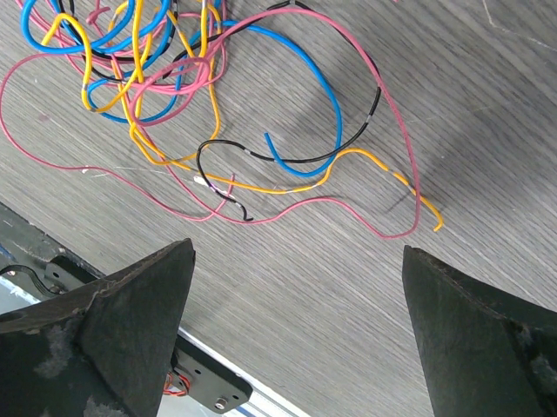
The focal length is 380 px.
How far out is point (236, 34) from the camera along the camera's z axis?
0.154 meters

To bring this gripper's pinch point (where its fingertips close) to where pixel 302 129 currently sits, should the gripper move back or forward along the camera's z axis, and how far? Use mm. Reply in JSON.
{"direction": "forward", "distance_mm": 19}

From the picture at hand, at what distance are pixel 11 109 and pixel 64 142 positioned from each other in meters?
0.036

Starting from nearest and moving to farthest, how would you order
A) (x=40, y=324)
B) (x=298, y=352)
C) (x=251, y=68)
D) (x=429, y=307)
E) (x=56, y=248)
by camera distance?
(x=40, y=324), (x=429, y=307), (x=251, y=68), (x=298, y=352), (x=56, y=248)

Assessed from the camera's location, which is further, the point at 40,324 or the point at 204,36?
the point at 204,36

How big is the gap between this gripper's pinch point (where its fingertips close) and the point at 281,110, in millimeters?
63

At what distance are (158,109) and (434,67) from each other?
0.130m

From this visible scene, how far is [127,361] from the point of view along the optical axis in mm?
98

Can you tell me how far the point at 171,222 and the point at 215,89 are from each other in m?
0.099

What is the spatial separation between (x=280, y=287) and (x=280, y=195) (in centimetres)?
7.0

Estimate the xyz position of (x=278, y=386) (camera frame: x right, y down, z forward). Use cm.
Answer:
(0.1, 14.7, 30.9)

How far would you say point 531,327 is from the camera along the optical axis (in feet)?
0.214

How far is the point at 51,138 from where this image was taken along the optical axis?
0.234 meters

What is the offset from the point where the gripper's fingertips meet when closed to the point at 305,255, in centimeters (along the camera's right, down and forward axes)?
(0.9, 0.9, 6.3)

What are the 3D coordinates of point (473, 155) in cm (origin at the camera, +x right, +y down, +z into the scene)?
(7.9, -2.1, 14.5)

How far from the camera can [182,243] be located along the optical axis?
0.144 m

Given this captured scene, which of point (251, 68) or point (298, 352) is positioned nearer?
point (251, 68)

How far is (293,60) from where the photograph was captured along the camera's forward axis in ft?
0.498

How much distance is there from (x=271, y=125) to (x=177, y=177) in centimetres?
7.0

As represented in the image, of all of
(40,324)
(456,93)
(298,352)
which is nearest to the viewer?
(40,324)

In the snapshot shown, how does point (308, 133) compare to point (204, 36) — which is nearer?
point (204, 36)

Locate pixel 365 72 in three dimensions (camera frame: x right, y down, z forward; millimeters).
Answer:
(34, -53, 144)

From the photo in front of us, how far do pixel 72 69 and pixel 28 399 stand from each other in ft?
0.583

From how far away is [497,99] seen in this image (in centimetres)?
13.1

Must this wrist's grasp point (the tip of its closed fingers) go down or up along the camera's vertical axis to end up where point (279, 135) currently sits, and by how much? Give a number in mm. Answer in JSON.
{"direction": "up", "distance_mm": 51}

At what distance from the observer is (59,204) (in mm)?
271

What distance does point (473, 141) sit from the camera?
0.469ft
